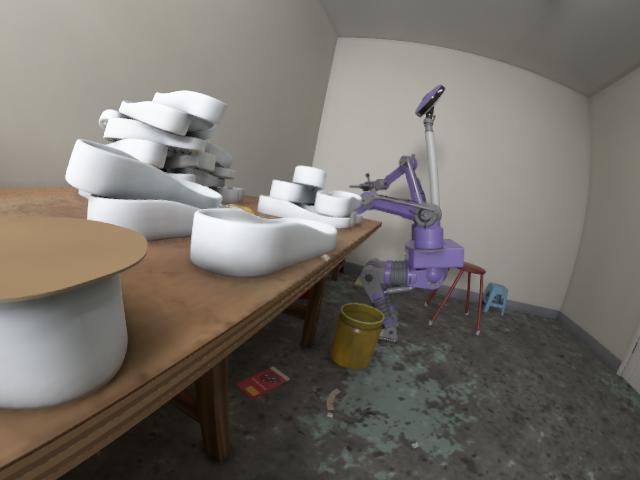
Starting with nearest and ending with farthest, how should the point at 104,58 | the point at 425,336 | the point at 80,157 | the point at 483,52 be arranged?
the point at 80,157 < the point at 104,58 < the point at 425,336 < the point at 483,52

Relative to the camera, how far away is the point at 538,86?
176.3cm

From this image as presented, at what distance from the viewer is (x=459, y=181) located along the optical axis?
2.223 metres

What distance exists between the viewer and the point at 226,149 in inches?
52.87

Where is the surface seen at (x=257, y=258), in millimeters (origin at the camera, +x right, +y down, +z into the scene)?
(-49, 15, 202)

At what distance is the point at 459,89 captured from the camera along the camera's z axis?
2.080m

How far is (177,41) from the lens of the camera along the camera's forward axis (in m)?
0.772

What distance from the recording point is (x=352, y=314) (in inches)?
49.00

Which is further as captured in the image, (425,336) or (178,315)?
(425,336)

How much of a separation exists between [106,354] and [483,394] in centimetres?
139.4

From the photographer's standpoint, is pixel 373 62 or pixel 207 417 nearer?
pixel 207 417

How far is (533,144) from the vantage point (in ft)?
6.257

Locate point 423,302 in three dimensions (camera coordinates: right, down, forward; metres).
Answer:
(0.895, 0.540, 2.099)

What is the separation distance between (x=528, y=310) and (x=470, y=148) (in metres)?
1.803

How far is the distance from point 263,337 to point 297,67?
1.968m

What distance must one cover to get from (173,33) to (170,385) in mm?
1260

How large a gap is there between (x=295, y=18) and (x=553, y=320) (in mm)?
3770

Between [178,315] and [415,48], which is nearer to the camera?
[178,315]

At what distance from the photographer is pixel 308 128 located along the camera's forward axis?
232.2 cm

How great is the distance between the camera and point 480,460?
21.64 inches

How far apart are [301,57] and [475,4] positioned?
1.582 metres

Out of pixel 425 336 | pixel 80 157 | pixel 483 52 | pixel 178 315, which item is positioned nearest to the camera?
pixel 178 315

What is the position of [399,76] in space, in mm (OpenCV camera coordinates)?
(820, -1686, 2250)
